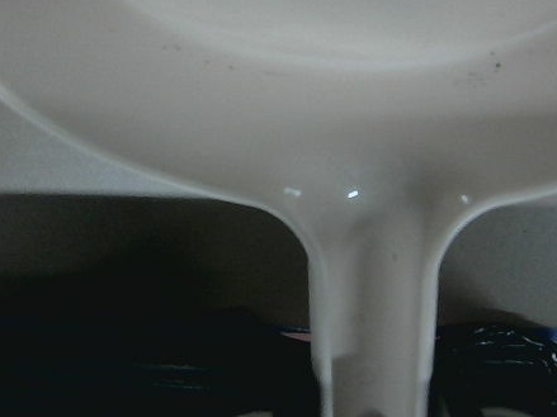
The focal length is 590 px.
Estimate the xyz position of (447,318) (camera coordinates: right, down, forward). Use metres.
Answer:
(0.082, 0.054, 0.285)

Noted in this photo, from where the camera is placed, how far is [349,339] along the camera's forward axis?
141 millimetres

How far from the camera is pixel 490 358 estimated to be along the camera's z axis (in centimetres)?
27.3

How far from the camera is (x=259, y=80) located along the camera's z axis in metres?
0.175

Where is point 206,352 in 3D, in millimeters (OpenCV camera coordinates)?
(-32, 64, 269)

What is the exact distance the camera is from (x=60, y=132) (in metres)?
0.138

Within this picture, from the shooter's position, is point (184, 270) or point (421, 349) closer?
point (421, 349)

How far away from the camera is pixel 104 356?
26.8 cm

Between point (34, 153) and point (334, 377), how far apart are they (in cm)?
15.7

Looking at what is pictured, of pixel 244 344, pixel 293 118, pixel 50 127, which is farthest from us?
pixel 244 344

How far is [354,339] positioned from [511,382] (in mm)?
159

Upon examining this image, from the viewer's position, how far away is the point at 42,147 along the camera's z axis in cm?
23.5

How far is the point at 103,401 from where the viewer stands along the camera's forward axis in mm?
254

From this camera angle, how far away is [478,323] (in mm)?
281

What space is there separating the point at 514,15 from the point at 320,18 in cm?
5.7

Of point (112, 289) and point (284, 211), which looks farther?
point (112, 289)

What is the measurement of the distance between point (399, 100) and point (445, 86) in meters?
0.014

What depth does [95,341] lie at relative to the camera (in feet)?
0.900

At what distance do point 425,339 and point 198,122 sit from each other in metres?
0.080

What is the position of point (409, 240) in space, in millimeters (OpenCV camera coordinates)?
(32, 8, 143)

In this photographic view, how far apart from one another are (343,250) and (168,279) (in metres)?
0.152

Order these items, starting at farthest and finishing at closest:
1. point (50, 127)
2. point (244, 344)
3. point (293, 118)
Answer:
point (244, 344)
point (293, 118)
point (50, 127)

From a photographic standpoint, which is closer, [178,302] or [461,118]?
[461,118]
